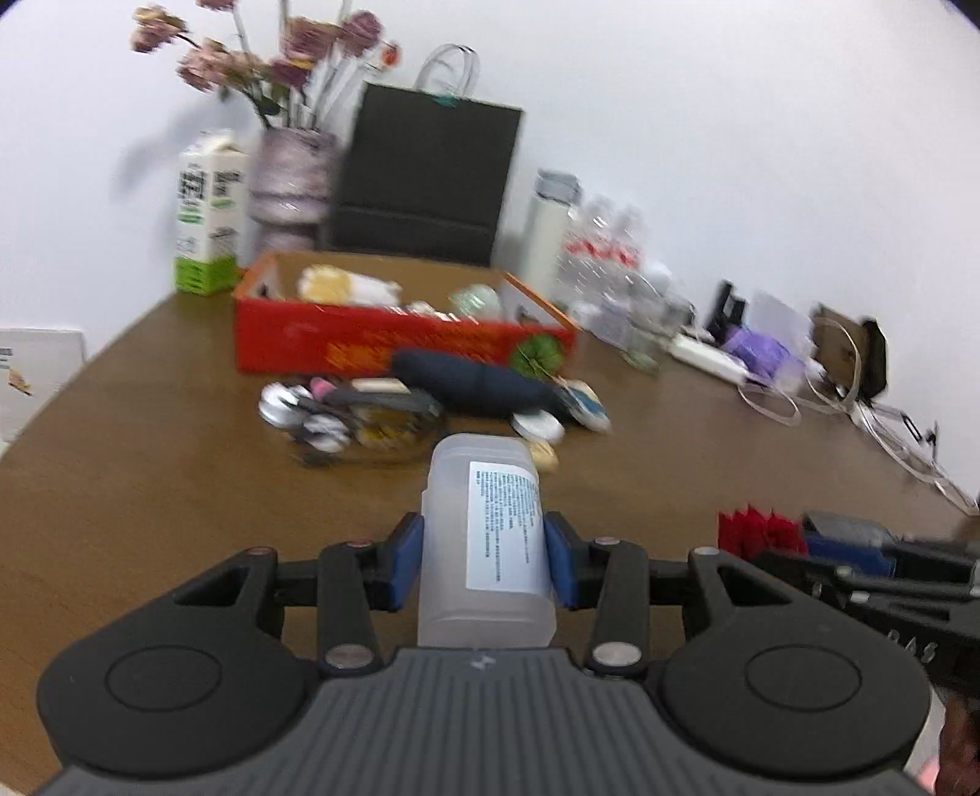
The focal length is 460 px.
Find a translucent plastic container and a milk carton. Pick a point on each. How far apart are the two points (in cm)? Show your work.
Translucent plastic container: at (484, 595), depth: about 11.4 cm
Milk carton: at (212, 167), depth: about 45.3 cm
Offset across the image: about 50.7 cm
Depth offset = 45.3 - 11.4 = 33.9 cm
Straight-line distance = sqrt(offset across the image^2 + depth offset^2) = sqrt(50.7^2 + 33.9^2) = 61.0 cm
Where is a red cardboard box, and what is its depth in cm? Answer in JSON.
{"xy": [283, 332], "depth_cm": 36.6}
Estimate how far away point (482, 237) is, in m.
0.675
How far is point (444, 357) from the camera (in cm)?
35.9
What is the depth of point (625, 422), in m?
0.452
